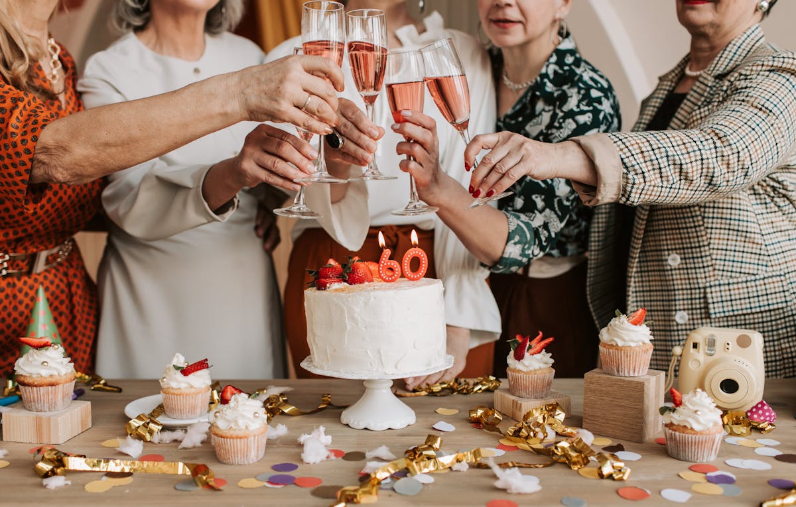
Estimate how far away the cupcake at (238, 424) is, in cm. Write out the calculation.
Edges: (238, 393), (238, 465)
Real size ~ 12.2 cm
Size in the image = 465 - 393 = 72 px
Focal length ~ 730 px
Depth = focal length * real size / size in the image = 730 * 12.2 / 72 = 123.7 cm
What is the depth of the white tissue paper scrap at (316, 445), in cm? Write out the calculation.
Edges: (314, 429), (319, 463)
Real size ~ 5.8 cm
Size in the image = sqrt((319 - 314)**2 + (463 - 429)**2) = 34 px
Depth = focal length * real size / size in the image = 730 * 5.8 / 34 = 124.5 cm
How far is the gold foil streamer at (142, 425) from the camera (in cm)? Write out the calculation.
Edges: (125, 430), (163, 411)
Real size ~ 7.7 cm
Size in the image = sqrt((163 - 125)**2 + (430 - 411)**2) = 42 px
Depth = focal length * real size / size in the image = 730 * 7.7 / 42 = 133.8 cm
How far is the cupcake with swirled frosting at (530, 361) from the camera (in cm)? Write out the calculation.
Edges: (539, 331), (539, 399)
Real size ~ 13.4 cm
Size in the image = 399 - 331 = 68 px
Depth = focal length * real size / size in the image = 730 * 13.4 / 68 = 143.9 cm
